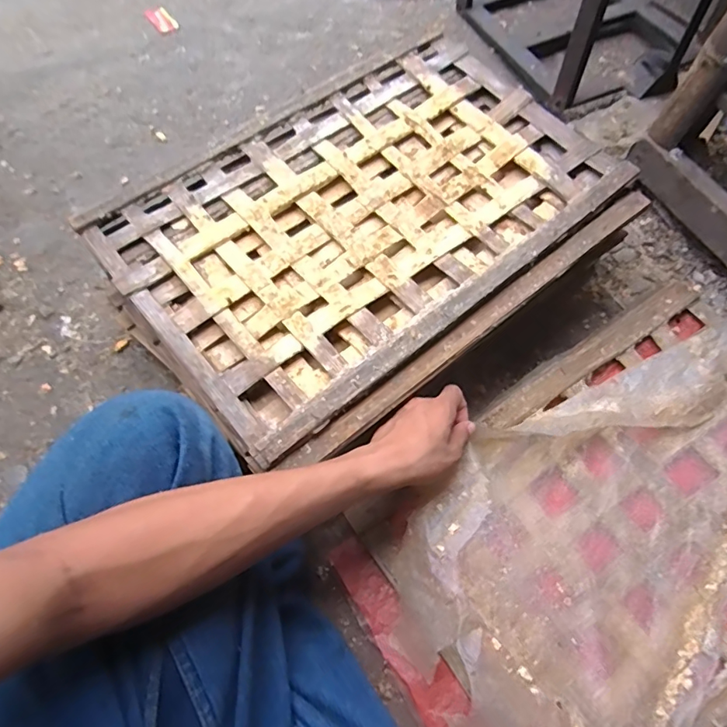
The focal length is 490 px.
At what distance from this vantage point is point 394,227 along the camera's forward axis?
55.0cm

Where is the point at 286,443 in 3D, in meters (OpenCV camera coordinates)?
(-0.066, 0.070, 0.424)

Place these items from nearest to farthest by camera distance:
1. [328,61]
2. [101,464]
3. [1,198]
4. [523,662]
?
[101,464]
[523,662]
[1,198]
[328,61]

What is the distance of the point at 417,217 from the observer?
554 mm

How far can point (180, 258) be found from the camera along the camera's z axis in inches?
20.42

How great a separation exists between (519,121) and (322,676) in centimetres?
66.2

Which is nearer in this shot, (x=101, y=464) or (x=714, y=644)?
(x=101, y=464)

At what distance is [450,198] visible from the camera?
0.566 m

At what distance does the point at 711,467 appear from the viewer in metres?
0.546

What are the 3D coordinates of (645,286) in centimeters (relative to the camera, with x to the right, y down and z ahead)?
(40.3, -10.9, 69.8)

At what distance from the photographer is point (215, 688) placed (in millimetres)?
349

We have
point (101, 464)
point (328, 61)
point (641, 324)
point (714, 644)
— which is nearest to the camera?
point (101, 464)

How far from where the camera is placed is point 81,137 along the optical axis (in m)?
0.803

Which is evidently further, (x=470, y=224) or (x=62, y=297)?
(x=62, y=297)

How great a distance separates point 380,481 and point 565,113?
76.7 cm

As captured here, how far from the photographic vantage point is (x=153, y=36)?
92.4 centimetres

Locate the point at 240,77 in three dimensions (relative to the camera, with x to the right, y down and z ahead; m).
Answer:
(-0.222, -0.515, 0.879)

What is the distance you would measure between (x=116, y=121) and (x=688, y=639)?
104.8 centimetres

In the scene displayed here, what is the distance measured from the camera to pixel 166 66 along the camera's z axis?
88.7cm

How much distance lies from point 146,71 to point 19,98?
21.4cm

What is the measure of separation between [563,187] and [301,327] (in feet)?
1.173

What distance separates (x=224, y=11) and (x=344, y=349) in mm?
852
